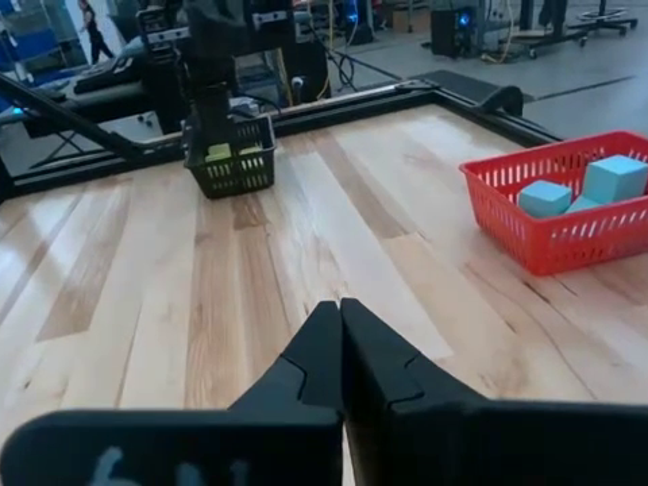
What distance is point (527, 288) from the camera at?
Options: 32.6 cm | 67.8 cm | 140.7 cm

32.6 cm

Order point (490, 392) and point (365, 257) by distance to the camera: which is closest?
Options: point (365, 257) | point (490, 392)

point (490, 392)

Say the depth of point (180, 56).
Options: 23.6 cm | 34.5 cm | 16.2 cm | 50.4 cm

50.4 cm

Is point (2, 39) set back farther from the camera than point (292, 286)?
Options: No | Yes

Yes

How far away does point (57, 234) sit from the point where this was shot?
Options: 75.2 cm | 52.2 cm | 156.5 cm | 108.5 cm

52.2 cm

